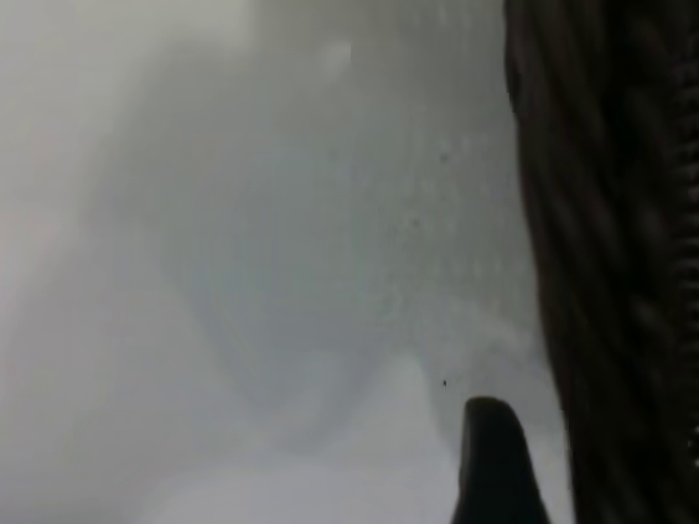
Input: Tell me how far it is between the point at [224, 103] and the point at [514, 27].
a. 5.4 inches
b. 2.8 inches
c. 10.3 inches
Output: b
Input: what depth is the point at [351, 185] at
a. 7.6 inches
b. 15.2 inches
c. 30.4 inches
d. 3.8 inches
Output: a
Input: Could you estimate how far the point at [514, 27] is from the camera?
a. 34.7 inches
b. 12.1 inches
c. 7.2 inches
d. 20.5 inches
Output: c
